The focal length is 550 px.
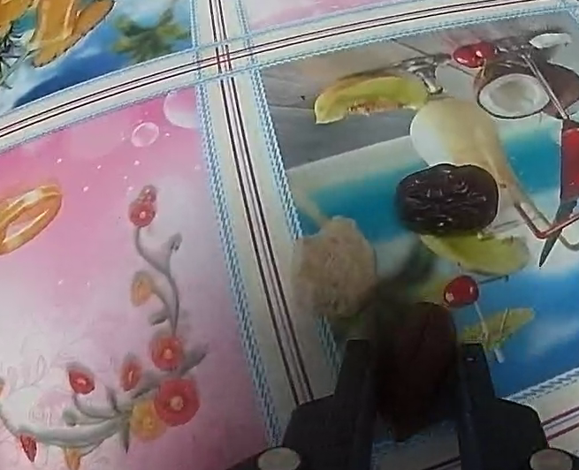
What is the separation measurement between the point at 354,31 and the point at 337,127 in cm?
4.8

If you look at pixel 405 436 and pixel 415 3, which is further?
pixel 415 3

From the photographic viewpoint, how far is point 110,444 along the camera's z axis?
129mm

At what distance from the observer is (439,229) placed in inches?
5.45

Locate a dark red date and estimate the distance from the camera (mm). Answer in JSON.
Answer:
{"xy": [417, 358], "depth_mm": 120}

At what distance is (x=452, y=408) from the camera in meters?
0.12

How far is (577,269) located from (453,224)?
0.04 m

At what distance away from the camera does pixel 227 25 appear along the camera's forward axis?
0.20m

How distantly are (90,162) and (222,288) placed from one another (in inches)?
2.73

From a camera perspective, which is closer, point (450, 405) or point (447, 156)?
point (450, 405)

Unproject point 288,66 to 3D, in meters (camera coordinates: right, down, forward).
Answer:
(-0.002, -0.058, 0.185)

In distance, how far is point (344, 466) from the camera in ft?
0.27

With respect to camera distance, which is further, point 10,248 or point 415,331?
point 10,248

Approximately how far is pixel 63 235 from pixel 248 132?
6.8 centimetres

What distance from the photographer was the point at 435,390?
0.392 feet

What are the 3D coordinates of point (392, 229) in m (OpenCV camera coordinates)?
(0.028, -0.002, 0.148)

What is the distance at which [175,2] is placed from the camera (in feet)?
0.71

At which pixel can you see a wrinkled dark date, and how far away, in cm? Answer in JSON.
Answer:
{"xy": [446, 200], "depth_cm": 13.4}

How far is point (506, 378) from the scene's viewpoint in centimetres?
12.3
